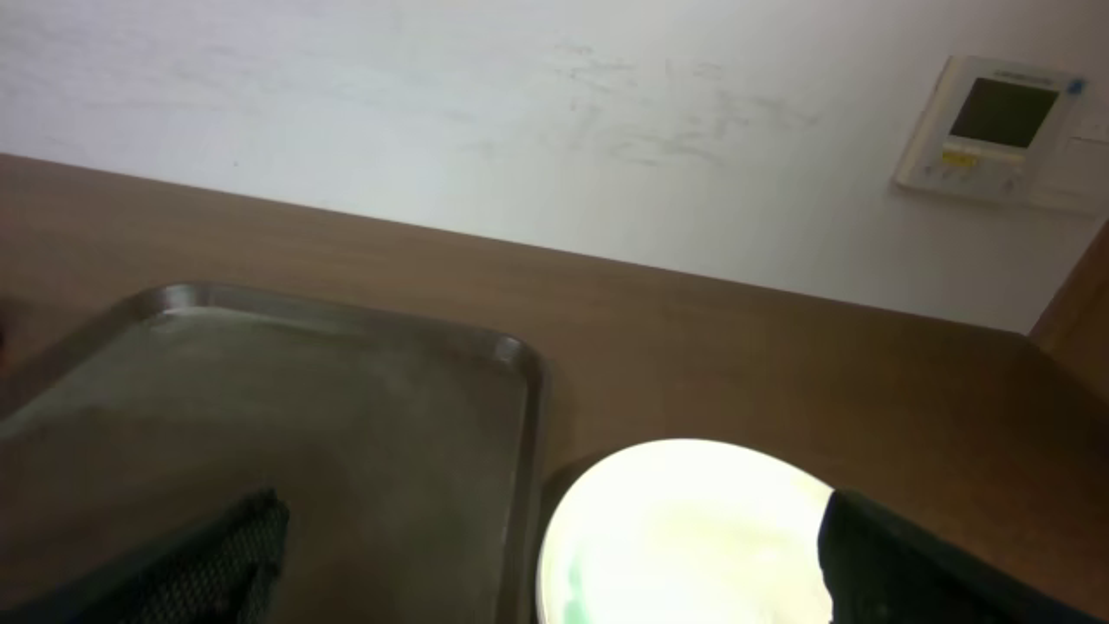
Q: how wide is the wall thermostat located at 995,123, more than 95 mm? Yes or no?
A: Yes
